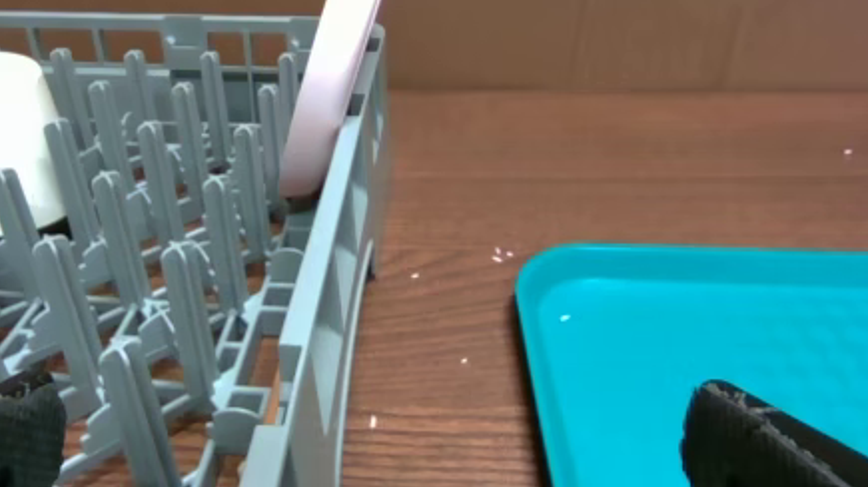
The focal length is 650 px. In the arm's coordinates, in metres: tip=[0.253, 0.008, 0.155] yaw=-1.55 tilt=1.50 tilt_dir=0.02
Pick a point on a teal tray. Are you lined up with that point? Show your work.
Teal tray: pixel (861, 336)
Where the gripper would land if it went straight down: below the image
Gap right in the image ≈ 0.256 m
Gap up in the image ≈ 0.184 m
Image right, in the arm's axes = (cos(yaw), sin(yaw)) = (cos(-1.55), sin(-1.55)) = (0.021, -1.000)
Image up, in the arm's axes = (-sin(yaw), cos(yaw)) = (1.000, 0.021)
Move = gap right × image right + gap up × image up = 0.256 × (0.021, -1.000) + 0.184 × (1.000, 0.021) = (0.189, -0.252) m
Target = tip + move = (0.253, 0.008) + (0.189, -0.252) = (0.442, -0.244) m
Length of the move = √(0.189² + (-0.252)²) = 0.315 m
Lined up (within 0.02 m)? 0.315 ≥ 0.02, so no
